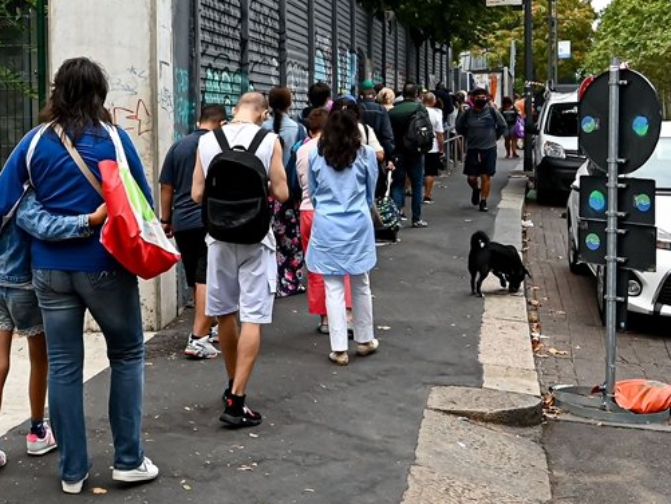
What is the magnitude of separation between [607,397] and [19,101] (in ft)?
16.2

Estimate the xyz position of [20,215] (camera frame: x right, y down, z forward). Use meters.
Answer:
(-1.38, -0.16, 5.96)

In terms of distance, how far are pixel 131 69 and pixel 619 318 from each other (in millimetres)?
4639

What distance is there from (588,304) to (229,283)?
19.8ft

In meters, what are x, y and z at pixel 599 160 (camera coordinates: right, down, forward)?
(1.65, -0.57, 8.89)

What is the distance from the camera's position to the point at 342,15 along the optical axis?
21305 mm

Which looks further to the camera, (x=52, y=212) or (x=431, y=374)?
(x=431, y=374)

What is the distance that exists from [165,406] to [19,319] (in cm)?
176

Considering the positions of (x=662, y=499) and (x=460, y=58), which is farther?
(x=460, y=58)

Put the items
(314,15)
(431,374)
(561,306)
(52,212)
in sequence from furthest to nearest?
(314,15), (561,306), (431,374), (52,212)

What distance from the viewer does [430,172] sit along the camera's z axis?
20.4 m

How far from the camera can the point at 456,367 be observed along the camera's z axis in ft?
31.2

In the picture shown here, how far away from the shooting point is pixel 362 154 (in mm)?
9424

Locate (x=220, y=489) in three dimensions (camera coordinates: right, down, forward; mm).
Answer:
(-529, 1095, 6256)

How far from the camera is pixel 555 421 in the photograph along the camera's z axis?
8742mm

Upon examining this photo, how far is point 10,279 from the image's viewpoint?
6.25 meters

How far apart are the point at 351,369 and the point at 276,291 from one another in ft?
4.54

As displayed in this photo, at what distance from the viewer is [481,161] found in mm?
19294

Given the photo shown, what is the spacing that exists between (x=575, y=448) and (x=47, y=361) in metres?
3.32

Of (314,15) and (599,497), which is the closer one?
(599,497)

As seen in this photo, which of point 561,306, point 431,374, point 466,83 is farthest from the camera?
point 466,83

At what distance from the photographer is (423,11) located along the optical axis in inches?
1177

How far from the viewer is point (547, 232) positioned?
722 inches
